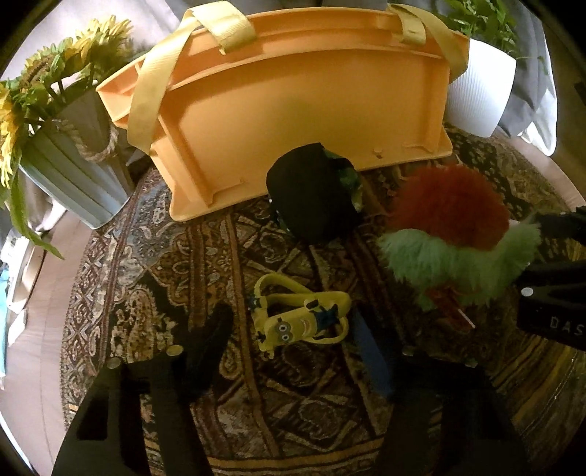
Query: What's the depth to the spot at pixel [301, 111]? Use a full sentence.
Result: The scene depth at the spot at pixel [301, 111] is 5.5 inches.
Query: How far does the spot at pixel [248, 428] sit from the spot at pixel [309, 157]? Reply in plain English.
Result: Straight-line distance, the spot at pixel [309, 157] to the spot at pixel [248, 428]: 6.0 inches.
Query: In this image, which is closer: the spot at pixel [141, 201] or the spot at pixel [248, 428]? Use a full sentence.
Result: Of the spot at pixel [141, 201] and the spot at pixel [248, 428], the shallower in depth is the spot at pixel [248, 428].
